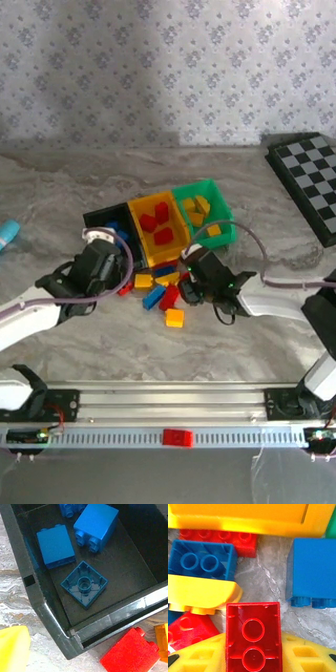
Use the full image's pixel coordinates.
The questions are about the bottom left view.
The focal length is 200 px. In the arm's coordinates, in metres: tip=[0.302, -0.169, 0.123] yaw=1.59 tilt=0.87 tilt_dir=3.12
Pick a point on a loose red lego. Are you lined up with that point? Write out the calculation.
Loose red lego: at (130, 658)
Going straight down, the gripper lands at: (96, 642)
Gap right in the picture ~ 0.027 m
Gap up in the picture ~ -0.013 m
Picture right, in the arm's axes = (cos(yaw), sin(yaw)) = (cos(1.59), sin(1.59)) = (-0.019, 1.000)
Picture up, in the arm's axes = (-sin(yaw), cos(yaw)) = (-1.000, -0.019)
Move = gap right * picture right + gap up * picture up = 0.027 * (-0.019, 1.000) + (-0.013) * (-1.000, -0.019) = (0.012, 0.027) m
Goal = tip + move = (0.302, -0.169) + (0.012, 0.027) = (0.314, -0.142) m
Length of the move = sqrt(0.012**2 + 0.027**2) = 0.030 m
Lined up (within 0.02 m)? 0.030 >= 0.02, so no
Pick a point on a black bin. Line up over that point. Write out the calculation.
Black bin: at (8, 519)
Going straight down, the gripper lands at: (96, 642)
Gap right in the picture ~ -0.066 m
Gap up in the picture ~ 0.082 m
Picture right, in the arm's axes = (cos(yaw), sin(yaw)) = (cos(1.59), sin(1.59)) = (-0.019, 1.000)
Picture up, in the arm's axes = (-sin(yaw), cos(yaw)) = (-1.000, -0.019)
Move = gap right * picture right + gap up * picture up = -0.066 * (-0.019, 1.000) + 0.082 * (-1.000, -0.019) = (-0.081, -0.068) m
Goal = tip + move = (0.302, -0.169) + (-0.081, -0.068) = (0.221, -0.237) m
Length of the move = sqrt((-0.081)**2 + (-0.068)**2) = 0.106 m
Lined up already (within 0.02 m)? 0.106 >= 0.02, so no
